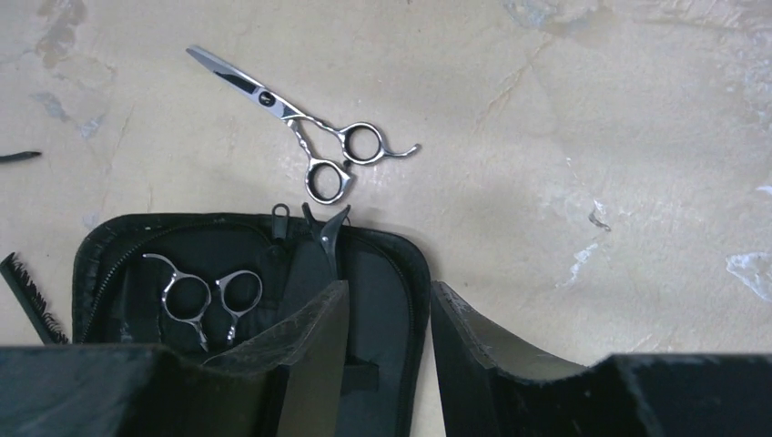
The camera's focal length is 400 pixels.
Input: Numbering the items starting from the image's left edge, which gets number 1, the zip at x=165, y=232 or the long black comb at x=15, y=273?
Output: the long black comb
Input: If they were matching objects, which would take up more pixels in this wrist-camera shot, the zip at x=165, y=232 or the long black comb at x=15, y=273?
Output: the zip
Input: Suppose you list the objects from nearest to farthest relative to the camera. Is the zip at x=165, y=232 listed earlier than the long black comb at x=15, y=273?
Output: yes
